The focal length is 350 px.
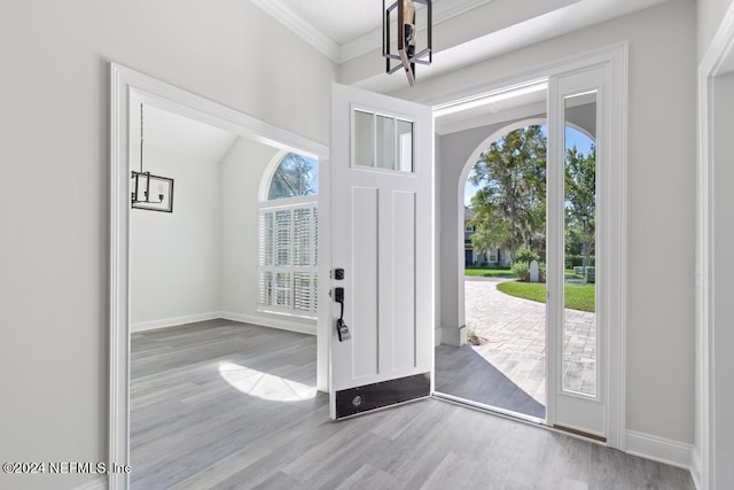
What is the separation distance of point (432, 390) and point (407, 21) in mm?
2659

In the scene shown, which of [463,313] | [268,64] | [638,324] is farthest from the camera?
[463,313]

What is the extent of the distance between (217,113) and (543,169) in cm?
787

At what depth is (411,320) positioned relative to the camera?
9.31ft

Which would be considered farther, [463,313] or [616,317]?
[463,313]

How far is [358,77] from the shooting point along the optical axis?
3.07 meters

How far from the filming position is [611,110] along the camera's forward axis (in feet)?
7.09

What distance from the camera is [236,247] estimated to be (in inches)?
249

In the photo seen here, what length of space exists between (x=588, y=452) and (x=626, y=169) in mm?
1718

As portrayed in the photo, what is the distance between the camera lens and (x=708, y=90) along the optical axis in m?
1.65

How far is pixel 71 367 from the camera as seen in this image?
160 cm

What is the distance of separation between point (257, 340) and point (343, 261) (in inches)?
117

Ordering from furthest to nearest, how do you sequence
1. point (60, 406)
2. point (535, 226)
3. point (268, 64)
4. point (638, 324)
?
1. point (535, 226)
2. point (268, 64)
3. point (638, 324)
4. point (60, 406)

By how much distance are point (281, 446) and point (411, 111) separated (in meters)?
2.60

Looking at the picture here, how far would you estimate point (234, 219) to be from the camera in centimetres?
636

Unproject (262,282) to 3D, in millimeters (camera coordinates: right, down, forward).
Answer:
(-1795, 647, 5973)

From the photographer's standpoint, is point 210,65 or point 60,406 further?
point 210,65

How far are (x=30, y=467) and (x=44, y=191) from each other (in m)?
1.18

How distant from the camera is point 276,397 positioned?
293 cm

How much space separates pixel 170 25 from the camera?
6.44 ft

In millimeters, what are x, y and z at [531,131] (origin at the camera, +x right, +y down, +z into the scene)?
(3713, -2562, 7879)

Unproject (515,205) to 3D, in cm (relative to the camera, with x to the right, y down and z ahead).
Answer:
(374, -98, 879)

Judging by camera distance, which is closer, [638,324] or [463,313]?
[638,324]
